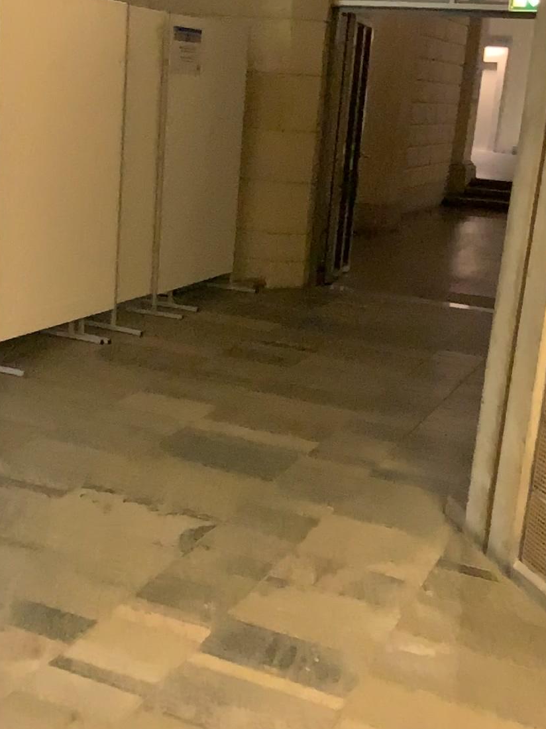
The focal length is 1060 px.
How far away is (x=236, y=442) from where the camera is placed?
4619mm

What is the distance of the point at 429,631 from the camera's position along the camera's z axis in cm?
315

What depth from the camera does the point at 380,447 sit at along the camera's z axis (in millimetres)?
4729

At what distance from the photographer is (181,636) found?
2.98 metres

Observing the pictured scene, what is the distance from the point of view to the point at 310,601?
3257 millimetres

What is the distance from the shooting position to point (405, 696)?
2.80m

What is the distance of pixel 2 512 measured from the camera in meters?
3.68

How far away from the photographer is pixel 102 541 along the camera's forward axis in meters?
3.52

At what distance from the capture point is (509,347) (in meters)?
3.60
